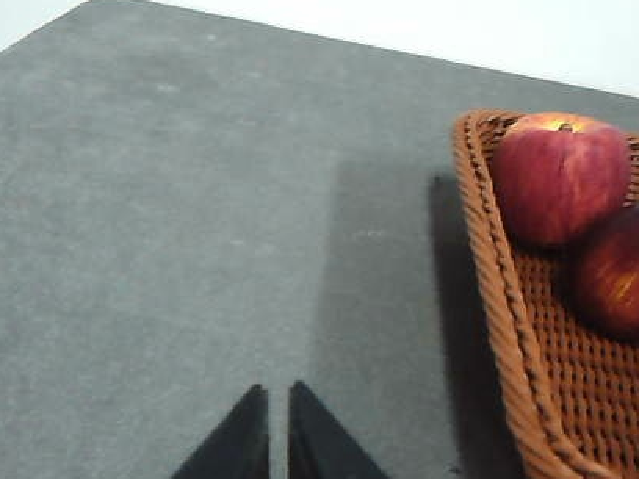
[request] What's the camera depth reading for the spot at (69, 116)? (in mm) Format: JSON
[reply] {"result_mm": 467}
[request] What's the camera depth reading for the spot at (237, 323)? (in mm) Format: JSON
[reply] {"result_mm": 322}
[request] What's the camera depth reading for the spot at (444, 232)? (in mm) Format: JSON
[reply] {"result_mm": 426}
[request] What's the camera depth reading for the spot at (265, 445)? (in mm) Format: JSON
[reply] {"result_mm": 105}
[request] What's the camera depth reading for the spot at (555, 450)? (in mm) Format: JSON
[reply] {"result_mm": 211}
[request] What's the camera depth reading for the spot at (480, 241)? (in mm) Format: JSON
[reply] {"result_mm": 314}
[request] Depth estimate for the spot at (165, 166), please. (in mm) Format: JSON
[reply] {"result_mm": 434}
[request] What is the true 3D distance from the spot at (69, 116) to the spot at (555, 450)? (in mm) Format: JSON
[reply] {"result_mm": 375}
